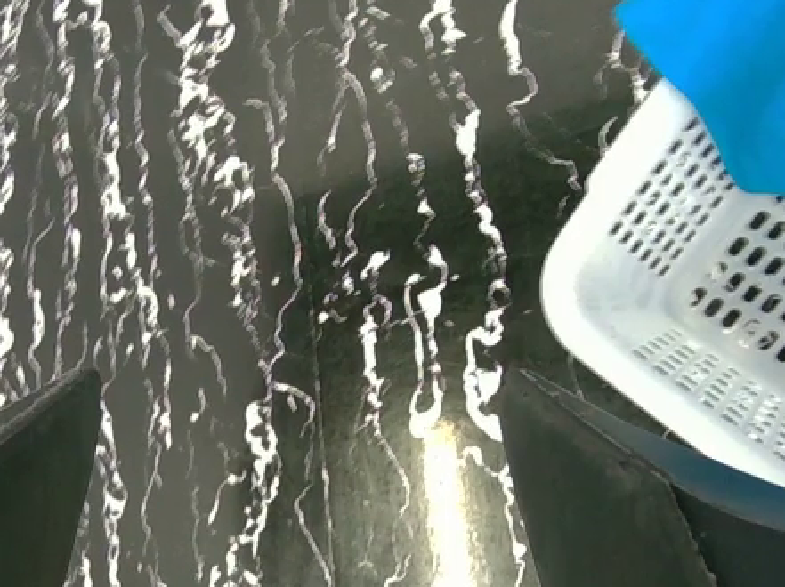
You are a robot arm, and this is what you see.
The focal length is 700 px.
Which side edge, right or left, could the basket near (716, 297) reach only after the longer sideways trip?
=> left
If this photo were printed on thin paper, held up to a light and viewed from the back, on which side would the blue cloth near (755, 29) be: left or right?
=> left
